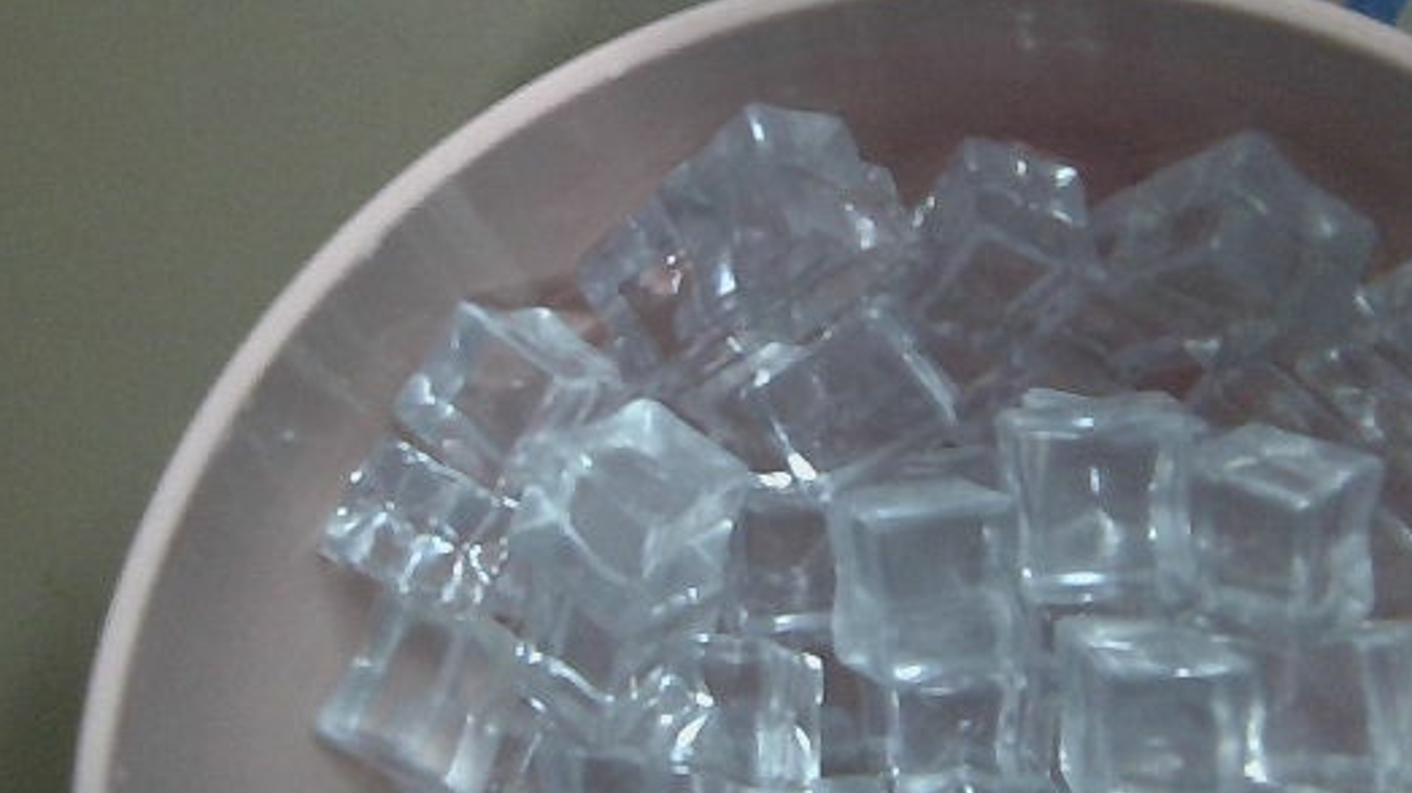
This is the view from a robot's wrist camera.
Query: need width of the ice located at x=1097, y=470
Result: Roughly 0.9 inches.
